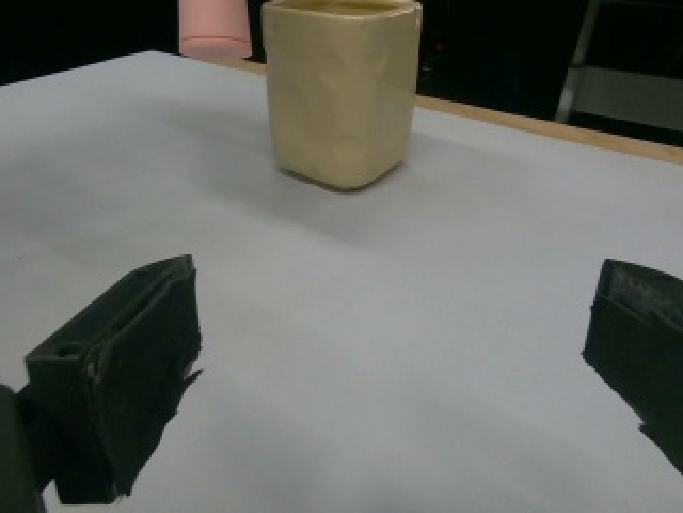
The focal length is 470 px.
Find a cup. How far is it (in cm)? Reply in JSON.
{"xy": [340, 45], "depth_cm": 25.9}
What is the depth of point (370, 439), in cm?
17.1
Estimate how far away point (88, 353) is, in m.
0.06
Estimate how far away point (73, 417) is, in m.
0.06
